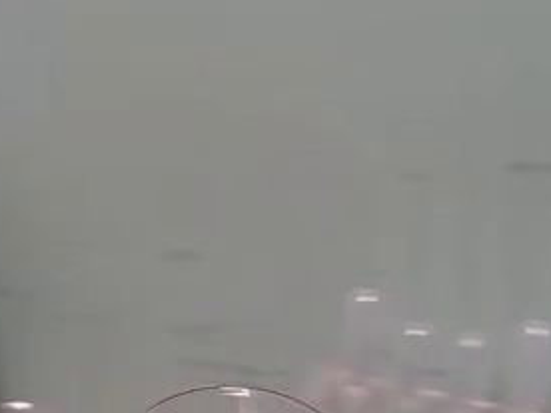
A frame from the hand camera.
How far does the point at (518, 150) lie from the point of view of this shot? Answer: Somewhere near 0.366 meters.
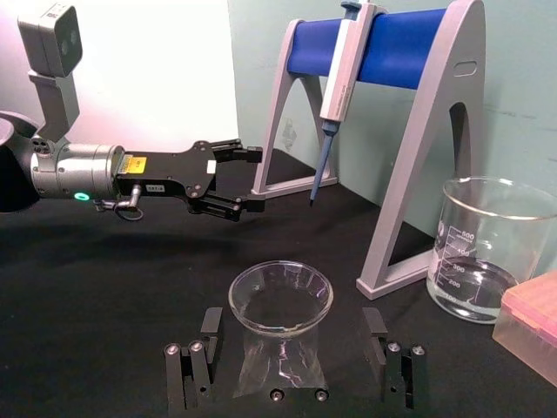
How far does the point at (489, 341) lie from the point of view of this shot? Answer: Somewhere near 0.306 meters.
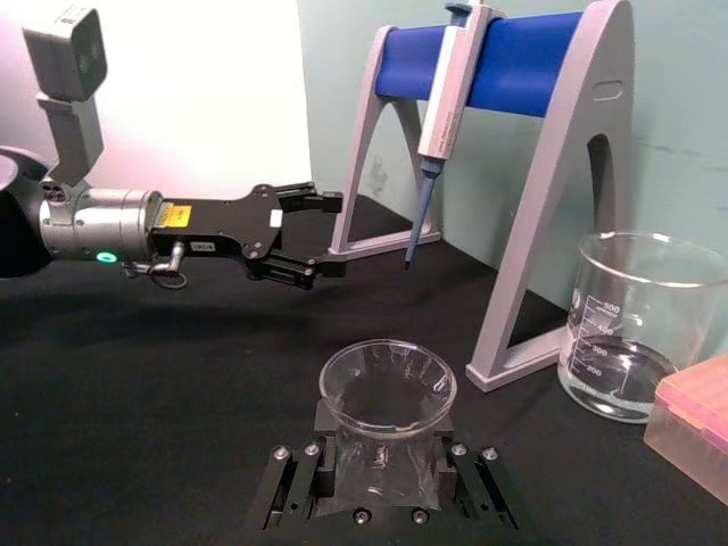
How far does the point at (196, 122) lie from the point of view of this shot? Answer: Somewhere near 0.967 meters.
